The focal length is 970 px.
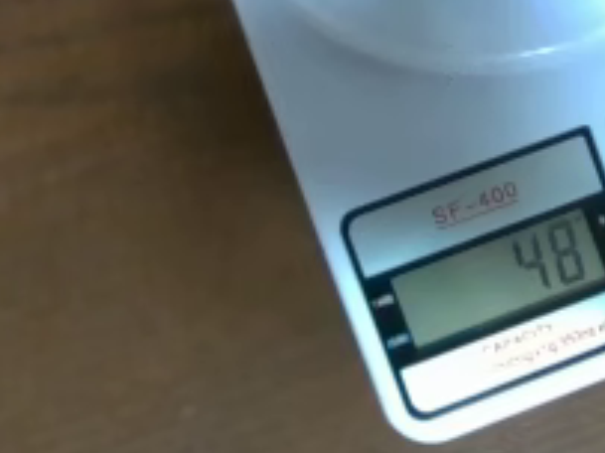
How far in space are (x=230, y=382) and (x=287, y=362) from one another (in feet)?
0.051

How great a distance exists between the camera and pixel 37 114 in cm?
28.1

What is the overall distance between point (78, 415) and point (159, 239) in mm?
50

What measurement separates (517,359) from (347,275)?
48mm

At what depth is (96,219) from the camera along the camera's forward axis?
0.901ft

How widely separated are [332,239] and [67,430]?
0.285 feet

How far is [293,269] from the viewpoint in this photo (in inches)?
10.49

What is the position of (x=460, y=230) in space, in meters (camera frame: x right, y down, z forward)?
(0.041, 0.001, 0.244)

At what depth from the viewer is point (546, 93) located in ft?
0.805

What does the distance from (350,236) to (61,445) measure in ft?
0.308

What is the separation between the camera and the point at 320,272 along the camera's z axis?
0.871ft

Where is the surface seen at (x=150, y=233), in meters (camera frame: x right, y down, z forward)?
(-0.039, 0.002, 0.272)

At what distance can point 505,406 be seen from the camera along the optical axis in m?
0.241

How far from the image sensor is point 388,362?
24.3cm

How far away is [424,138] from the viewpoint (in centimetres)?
24.7

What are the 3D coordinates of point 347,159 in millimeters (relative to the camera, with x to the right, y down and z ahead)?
(12, -17, 248)

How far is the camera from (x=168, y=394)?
0.265 meters
